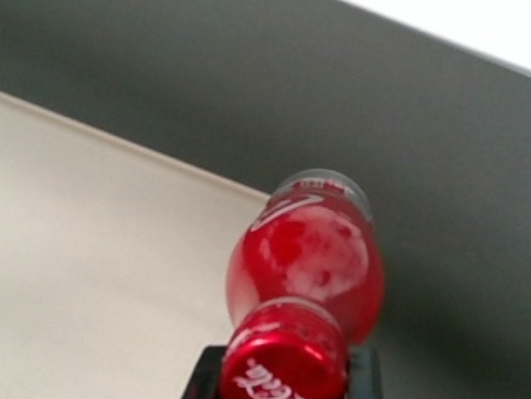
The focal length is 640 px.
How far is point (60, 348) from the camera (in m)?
0.414
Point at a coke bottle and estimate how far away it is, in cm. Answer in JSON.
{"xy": [330, 288], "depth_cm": 17.1}
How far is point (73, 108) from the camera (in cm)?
44.5
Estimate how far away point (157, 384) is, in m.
0.408
